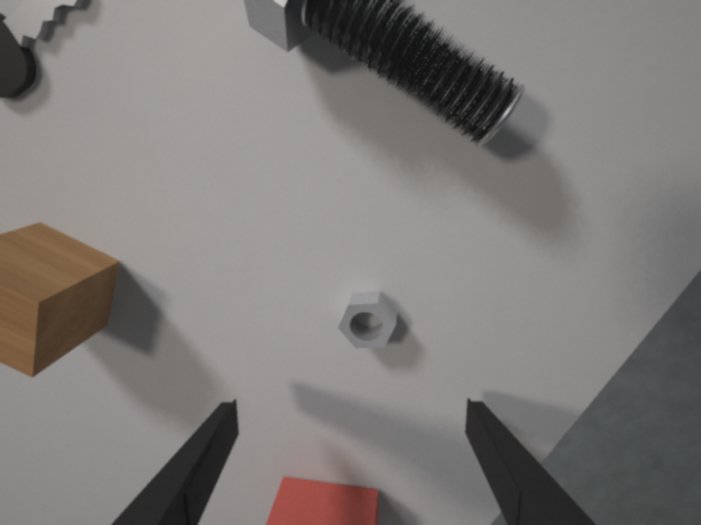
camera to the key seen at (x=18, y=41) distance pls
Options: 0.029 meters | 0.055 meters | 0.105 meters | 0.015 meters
0.105 meters
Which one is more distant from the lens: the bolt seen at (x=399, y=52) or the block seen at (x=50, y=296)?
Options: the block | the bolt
the block
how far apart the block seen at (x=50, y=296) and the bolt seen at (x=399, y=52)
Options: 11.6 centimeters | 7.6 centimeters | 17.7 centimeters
11.6 centimeters
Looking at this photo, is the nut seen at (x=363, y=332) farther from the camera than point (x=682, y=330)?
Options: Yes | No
No
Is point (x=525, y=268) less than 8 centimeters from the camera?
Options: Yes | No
No
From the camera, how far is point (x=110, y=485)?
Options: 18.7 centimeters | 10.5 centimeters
18.7 centimeters
